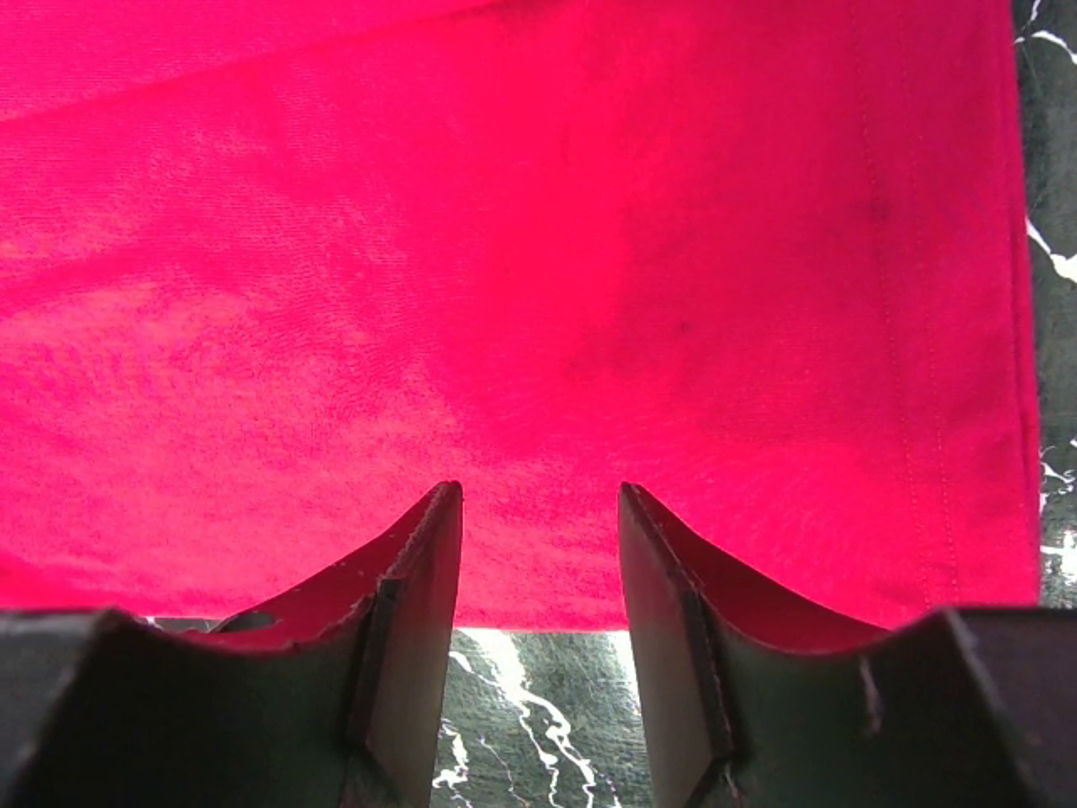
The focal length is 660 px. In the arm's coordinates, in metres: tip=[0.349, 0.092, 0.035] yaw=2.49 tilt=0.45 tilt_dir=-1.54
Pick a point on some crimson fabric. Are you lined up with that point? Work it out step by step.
Crimson fabric: pixel (342, 256)
Spot straight below the gripper: (566, 439)
Gap right in the image ≈ -0.056 m
Gap up in the image ≈ 0.044 m
Image right, in the arm's axes = (cos(yaw), sin(yaw)) = (cos(2.49), sin(2.49)) = (-0.795, 0.606)
Image up, in the arm's axes = (-sin(yaw), cos(yaw)) = (-0.606, -0.795)
Move = gap right × image right + gap up × image up = -0.056 × (-0.795, 0.606) + 0.044 × (-0.606, -0.795) = (0.018, -0.069) m
New position = tip + move = (0.349, 0.092) + (0.018, -0.069) = (0.367, 0.023) m
Distance to move = √(0.018² + (-0.069)²) = 0.071 m
Lined up (within 0.02 m)? 0.071 ≥ 0.02, so no
